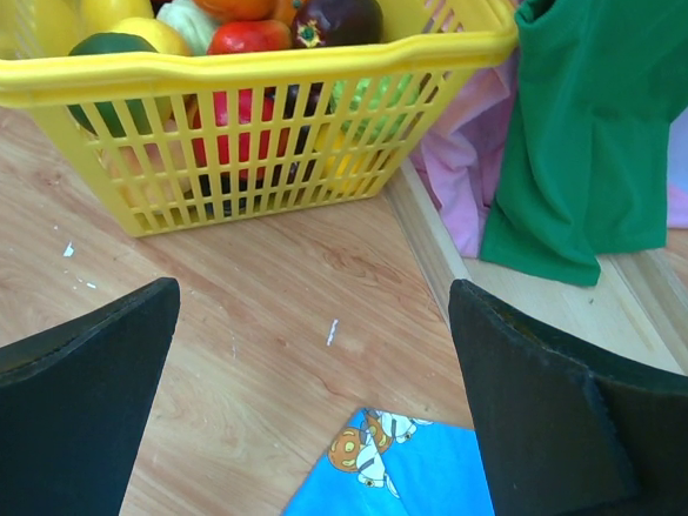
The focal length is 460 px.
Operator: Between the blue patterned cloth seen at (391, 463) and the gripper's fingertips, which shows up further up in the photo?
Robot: the gripper's fingertips
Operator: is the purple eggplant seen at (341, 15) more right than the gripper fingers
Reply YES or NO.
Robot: YES
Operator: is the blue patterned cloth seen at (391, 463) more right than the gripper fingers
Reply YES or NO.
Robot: YES
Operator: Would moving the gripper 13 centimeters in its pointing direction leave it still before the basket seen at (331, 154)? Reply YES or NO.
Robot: YES
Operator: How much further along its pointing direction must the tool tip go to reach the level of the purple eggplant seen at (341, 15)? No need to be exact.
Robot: 30 centimeters
